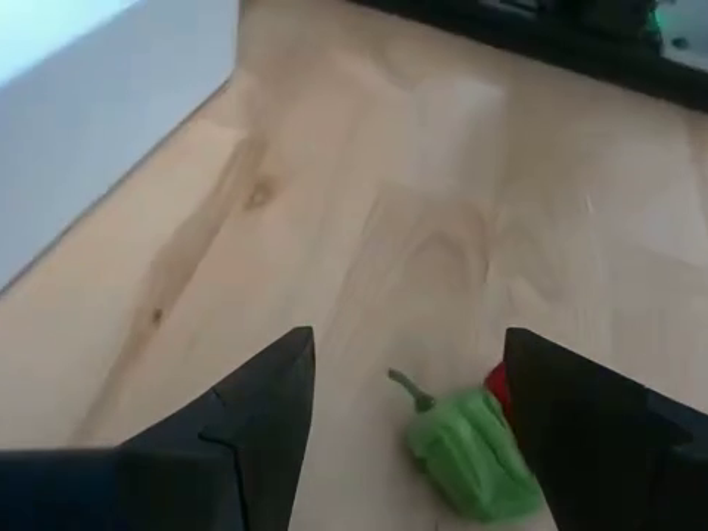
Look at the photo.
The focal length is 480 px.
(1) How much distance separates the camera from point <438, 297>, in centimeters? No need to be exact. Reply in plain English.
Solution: Seen from the camera, point <438, 297> lies at a depth of 16cm.
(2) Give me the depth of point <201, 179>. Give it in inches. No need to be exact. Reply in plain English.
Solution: The camera sees point <201, 179> at a depth of 7in.
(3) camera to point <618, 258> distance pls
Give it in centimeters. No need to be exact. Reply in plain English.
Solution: Looking through the camera, point <618, 258> is about 19cm away.
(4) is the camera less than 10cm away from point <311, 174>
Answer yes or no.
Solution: No.
